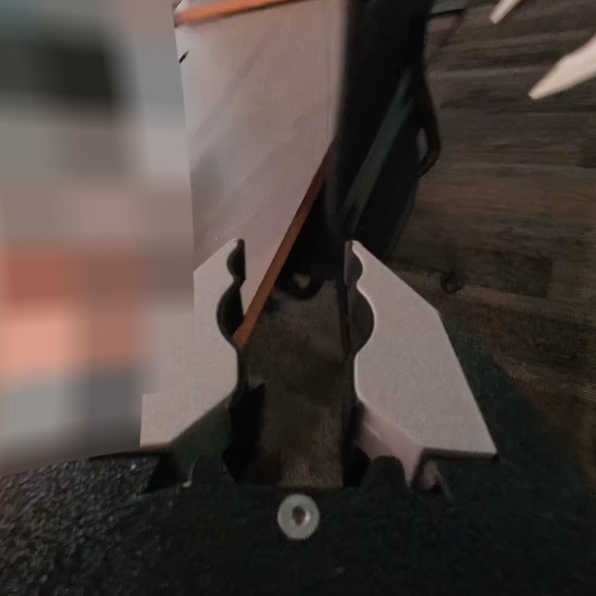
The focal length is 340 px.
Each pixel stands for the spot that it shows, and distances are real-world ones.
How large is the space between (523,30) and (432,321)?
207.7 centimetres

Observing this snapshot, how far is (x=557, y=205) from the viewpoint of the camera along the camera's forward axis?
1.09 meters

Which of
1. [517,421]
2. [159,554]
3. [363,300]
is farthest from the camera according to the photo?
[363,300]

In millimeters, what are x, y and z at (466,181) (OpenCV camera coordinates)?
(618, -433, 1239)

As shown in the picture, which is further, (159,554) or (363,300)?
(363,300)

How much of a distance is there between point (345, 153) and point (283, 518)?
17.96 inches

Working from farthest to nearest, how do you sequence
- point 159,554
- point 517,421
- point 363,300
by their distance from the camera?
point 363,300
point 517,421
point 159,554

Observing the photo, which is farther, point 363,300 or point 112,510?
point 363,300

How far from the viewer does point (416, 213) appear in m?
1.26

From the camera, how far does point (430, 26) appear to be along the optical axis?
1706mm

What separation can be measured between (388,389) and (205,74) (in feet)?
3.27

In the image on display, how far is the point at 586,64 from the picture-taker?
0.20 m

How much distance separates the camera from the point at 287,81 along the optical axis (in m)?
0.70

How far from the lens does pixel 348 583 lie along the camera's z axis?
0.05 metres

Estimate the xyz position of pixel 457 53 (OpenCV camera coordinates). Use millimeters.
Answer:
(749, -1152, 1550)

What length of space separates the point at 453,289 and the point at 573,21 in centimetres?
136.4

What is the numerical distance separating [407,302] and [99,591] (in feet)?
0.28

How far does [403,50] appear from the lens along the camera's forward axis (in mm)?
573

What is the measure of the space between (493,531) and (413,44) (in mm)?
790

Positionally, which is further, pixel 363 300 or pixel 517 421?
pixel 363 300

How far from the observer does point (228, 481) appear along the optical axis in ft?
0.19

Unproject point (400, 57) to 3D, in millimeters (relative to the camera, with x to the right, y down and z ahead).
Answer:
(174, -412, 562)

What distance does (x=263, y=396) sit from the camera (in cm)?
114.7
